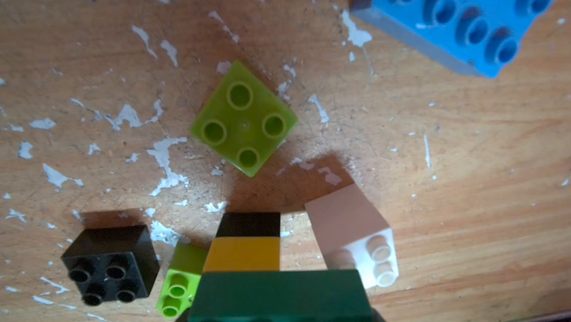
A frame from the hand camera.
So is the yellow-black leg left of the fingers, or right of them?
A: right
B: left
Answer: B
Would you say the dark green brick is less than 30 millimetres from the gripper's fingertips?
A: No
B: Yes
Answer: B
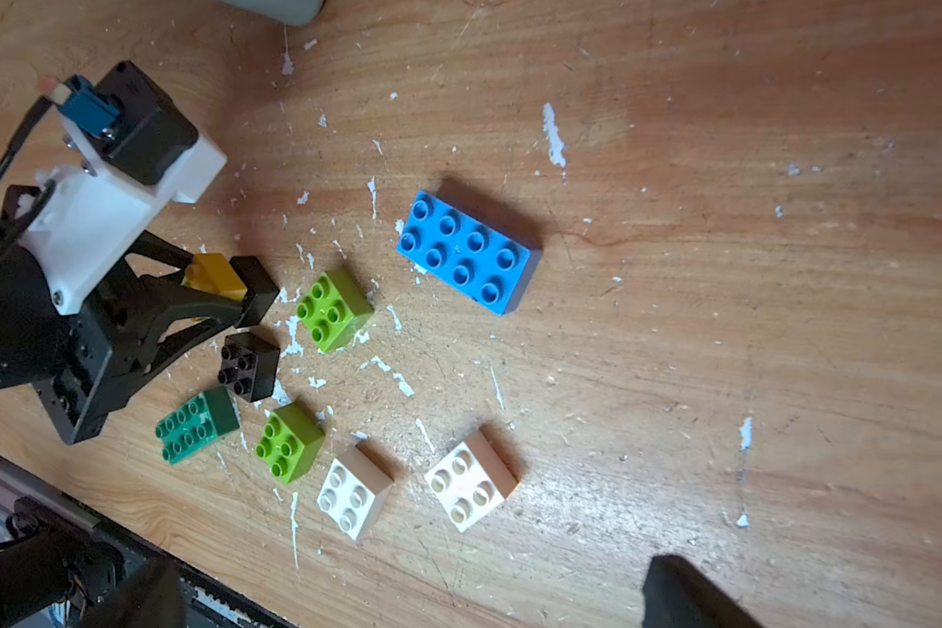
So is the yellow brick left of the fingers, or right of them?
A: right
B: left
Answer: B
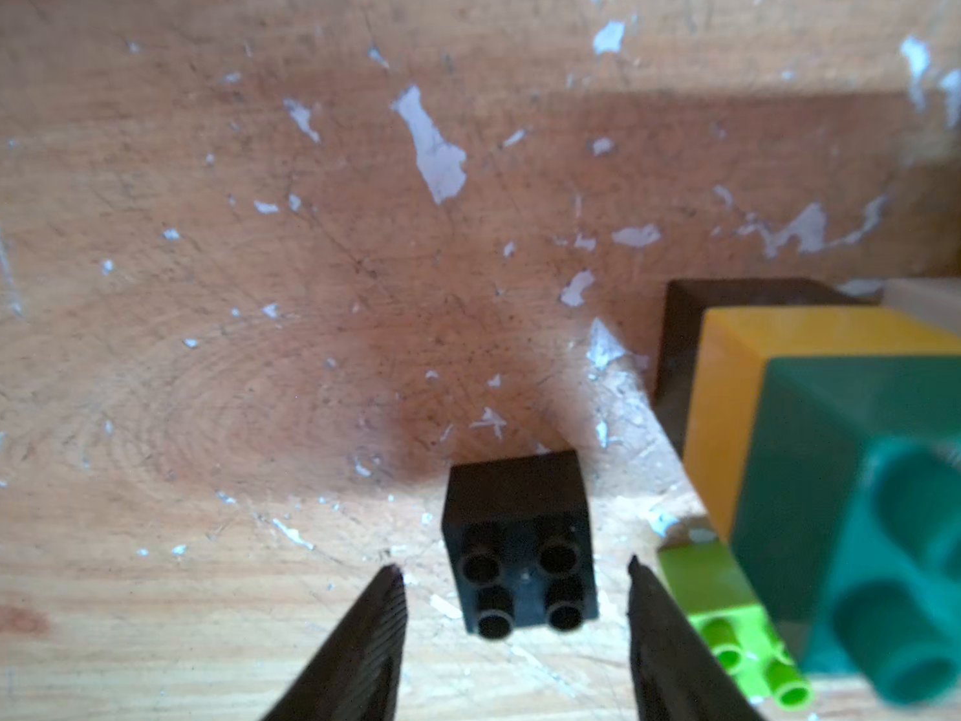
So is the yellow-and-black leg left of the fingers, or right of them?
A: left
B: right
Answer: B
